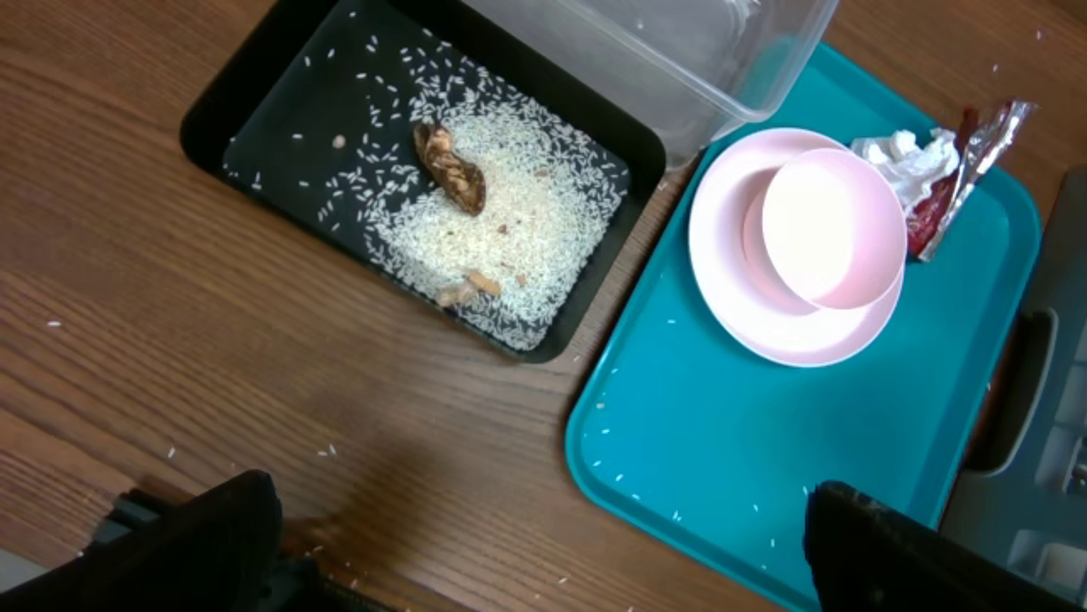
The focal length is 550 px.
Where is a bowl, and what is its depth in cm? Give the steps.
Pixel: (833, 211)
Endpoints: (833, 150), (833, 308)
Apparent size = 308 - 150 = 158 px
Real size ≈ 11.7 cm
Depth = focal length · real size / apparent size = 550 · 11.7 / 158 = 40.7 cm
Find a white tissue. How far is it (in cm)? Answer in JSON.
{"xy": [911, 167], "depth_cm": 42.5}
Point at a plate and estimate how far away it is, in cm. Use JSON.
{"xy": [802, 339], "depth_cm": 41.9}
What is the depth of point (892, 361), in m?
0.450
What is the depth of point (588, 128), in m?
0.408
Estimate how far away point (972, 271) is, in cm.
47.6
